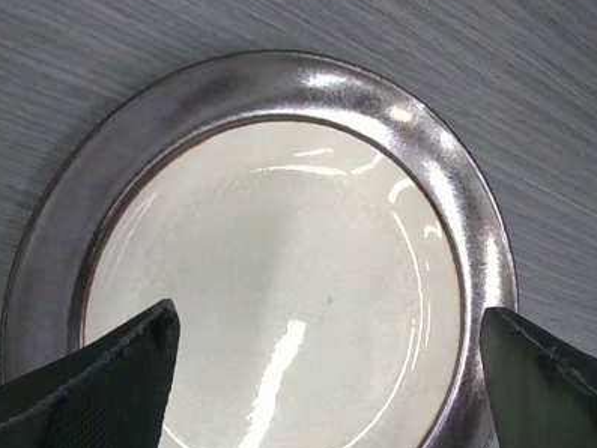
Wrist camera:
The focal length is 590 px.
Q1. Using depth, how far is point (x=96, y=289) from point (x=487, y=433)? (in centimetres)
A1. 18.8 centimetres

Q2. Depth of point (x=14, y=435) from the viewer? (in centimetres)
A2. 7.5 centimetres

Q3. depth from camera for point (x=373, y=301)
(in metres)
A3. 0.273 metres

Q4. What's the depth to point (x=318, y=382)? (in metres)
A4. 0.259 metres

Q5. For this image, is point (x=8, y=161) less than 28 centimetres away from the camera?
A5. Yes

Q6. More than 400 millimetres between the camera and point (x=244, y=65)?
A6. No

